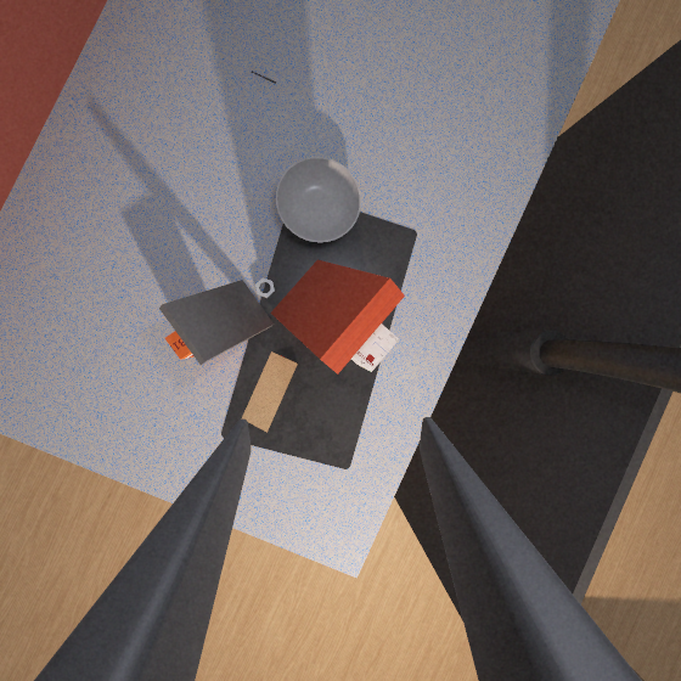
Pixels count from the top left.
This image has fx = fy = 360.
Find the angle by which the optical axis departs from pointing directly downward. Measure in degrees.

~6°

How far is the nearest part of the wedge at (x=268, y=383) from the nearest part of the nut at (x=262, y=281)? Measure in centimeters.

~10.0 cm

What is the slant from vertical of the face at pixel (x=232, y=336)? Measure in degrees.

~35°

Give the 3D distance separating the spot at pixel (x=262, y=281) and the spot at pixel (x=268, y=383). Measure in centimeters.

~18.9 cm

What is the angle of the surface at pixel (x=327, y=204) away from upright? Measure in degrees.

~90°

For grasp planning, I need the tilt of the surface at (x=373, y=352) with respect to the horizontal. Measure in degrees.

~0°

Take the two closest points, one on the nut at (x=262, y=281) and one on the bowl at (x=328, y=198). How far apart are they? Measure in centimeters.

~9.3 cm

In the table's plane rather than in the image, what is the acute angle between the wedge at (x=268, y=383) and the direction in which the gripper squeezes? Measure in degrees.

~66°

